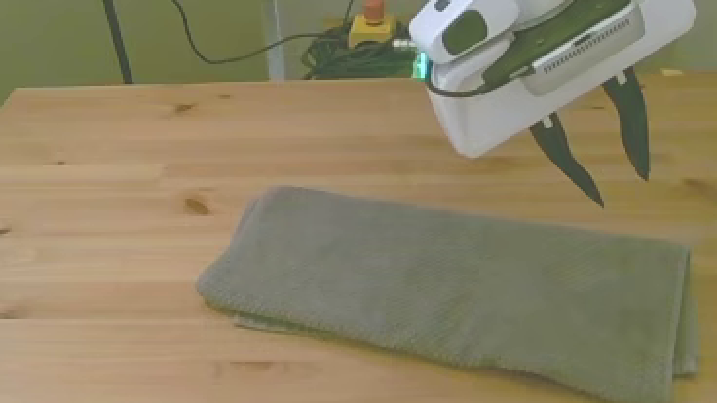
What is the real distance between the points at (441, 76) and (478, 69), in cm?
2.8
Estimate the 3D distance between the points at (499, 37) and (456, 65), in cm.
3.4
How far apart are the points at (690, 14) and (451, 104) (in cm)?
18.3
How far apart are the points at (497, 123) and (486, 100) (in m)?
0.020
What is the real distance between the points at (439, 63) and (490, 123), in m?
0.067
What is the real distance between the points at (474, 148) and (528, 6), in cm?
11.2
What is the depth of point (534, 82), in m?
0.547
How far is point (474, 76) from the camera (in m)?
0.541
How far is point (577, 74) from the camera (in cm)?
55.0
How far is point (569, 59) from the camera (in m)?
0.545
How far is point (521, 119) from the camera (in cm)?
55.5
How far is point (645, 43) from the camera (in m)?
0.549
